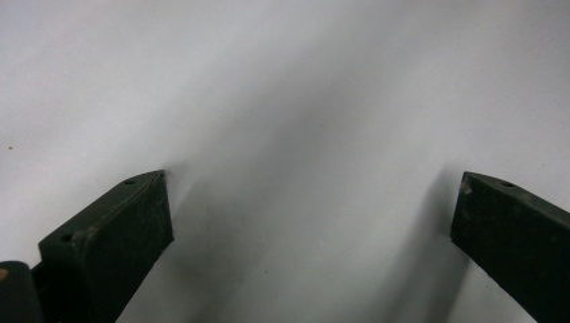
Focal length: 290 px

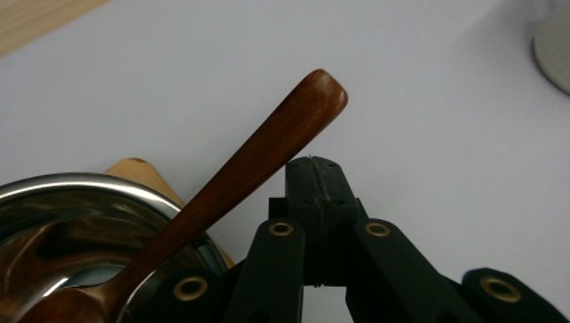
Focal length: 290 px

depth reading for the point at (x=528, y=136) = 194 millimeters
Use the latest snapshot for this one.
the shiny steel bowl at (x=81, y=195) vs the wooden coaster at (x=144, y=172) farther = The wooden coaster
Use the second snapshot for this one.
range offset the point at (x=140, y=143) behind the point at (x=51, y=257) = 42 millimeters
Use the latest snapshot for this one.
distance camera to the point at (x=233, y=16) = 215 millimeters
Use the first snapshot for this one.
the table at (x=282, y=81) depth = 112 millimeters
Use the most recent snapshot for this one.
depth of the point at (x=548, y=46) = 203 millimeters
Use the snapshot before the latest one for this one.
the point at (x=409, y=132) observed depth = 106 millimeters
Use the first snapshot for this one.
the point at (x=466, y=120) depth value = 107 millimeters
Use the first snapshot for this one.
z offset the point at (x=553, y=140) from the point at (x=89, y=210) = 43 millimeters
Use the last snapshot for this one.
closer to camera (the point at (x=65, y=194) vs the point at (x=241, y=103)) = The point at (x=65, y=194)
